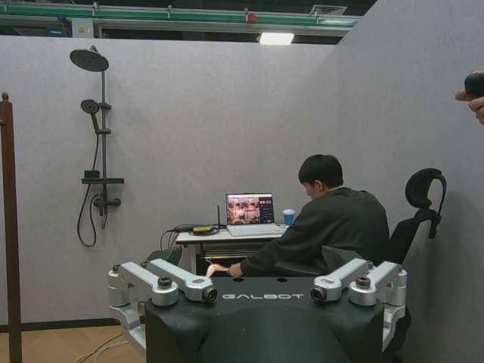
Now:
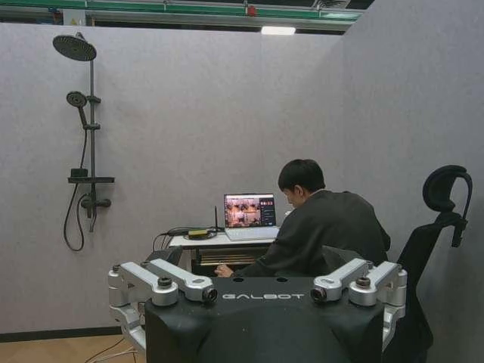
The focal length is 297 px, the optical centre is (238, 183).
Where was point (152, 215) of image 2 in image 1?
[159, 213]
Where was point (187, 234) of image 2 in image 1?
[192, 230]
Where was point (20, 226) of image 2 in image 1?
[37, 224]
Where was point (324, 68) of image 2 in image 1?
[319, 75]
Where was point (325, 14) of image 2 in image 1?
[323, 21]
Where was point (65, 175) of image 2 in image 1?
[78, 176]
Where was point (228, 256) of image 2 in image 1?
[231, 251]
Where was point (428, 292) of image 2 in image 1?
[410, 281]
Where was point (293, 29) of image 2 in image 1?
[292, 35]
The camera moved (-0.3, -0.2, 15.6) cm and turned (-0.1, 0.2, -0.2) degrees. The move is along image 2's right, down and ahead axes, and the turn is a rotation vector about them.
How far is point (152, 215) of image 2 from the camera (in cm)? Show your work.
Match in image 1: (159, 213)
Lens distortion: small
Without the rotation = (159, 213) rotated by (0.1, -0.2, 0.2) degrees = (158, 212)
Shift in x = 158 - 152 = 6 px, too small to triangulate
Estimated depth: about 211.1 cm
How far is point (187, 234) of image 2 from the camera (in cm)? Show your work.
Match in image 1: (192, 230)
Lens distortion: small
Without the rotation = (192, 230) rotated by (0.1, -0.2, 0.2) degrees = (191, 229)
Shift in y = 229 - 234 = -5 px, too small to triangulate
Estimated depth: about 186.1 cm
